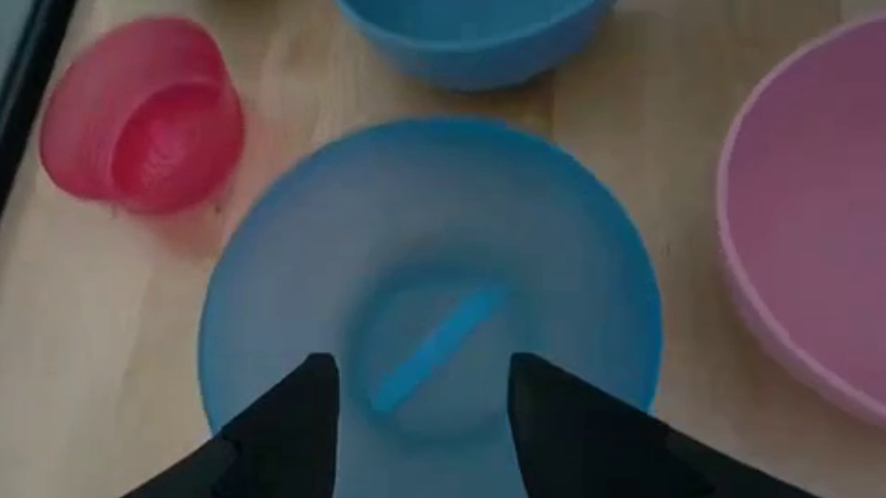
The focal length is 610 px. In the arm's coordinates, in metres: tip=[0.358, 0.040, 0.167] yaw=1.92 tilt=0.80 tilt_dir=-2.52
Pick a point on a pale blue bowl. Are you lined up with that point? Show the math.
Pale blue bowl: pixel (429, 338)
Going straight down, the gripper lands at: (502, 464)
Offset right in the picture ≈ -0.030 m
Offset up in the picture ≈ 0.059 m
Picture right, in the arm's axes = (cos(yaw), sin(yaw)) = (cos(1.92), sin(1.92)) = (-0.342, 0.940)
Picture up, in the arm's axes = (-sin(yaw), cos(yaw)) = (-0.940, -0.342)
Move = offset right × picture right + offset up × picture up = -0.030 × (-0.342, 0.940) + 0.059 × (-0.940, -0.342) = (-0.045, -0.048) m
New position = tip + move = (0.358, 0.040) + (-0.045, -0.048) = (0.313, -0.008) m
Length of the move = √((-0.045)² + (-0.048)²) = 0.066 m
Lined up (within 0.02 m)? 0.066 ≥ 0.02, so no
